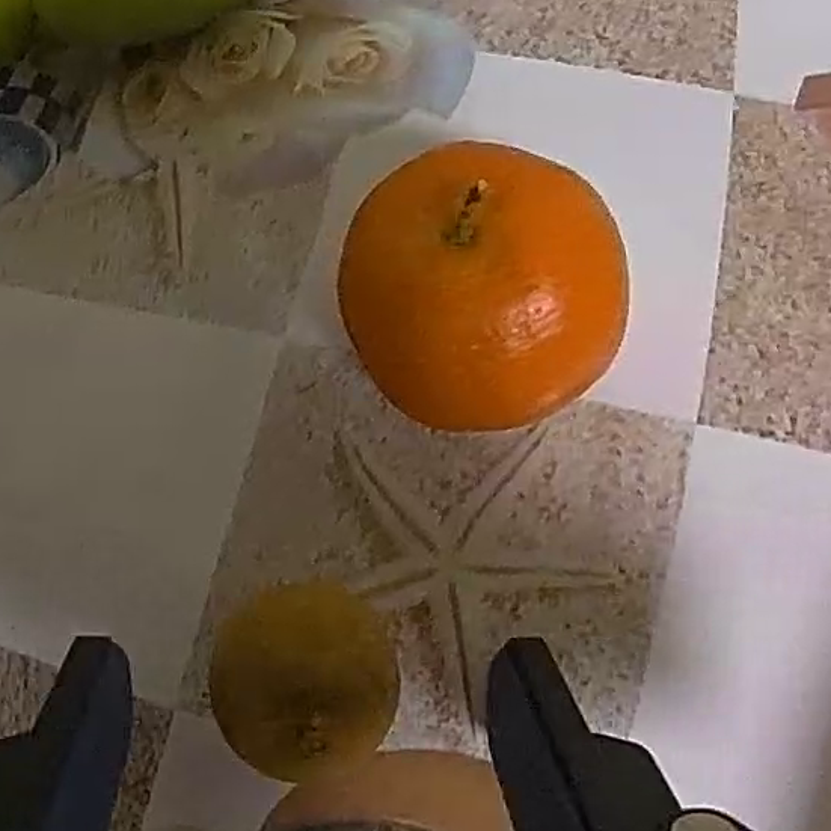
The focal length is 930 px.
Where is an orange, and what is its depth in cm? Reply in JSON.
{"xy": [484, 282], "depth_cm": 10.8}
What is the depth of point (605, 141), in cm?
14.3
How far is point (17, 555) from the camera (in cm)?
14.7
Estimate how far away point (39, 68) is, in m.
0.177
